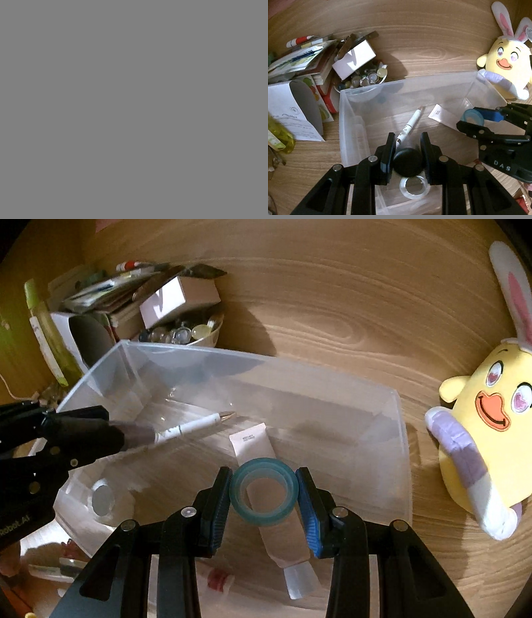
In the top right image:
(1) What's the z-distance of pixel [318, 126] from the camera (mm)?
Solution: ~169 mm.
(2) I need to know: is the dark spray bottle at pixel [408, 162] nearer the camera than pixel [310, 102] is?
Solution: Yes.
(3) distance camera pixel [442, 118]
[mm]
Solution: ~208 mm.
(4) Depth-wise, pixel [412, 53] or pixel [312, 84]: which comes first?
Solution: Pixel [312, 84].
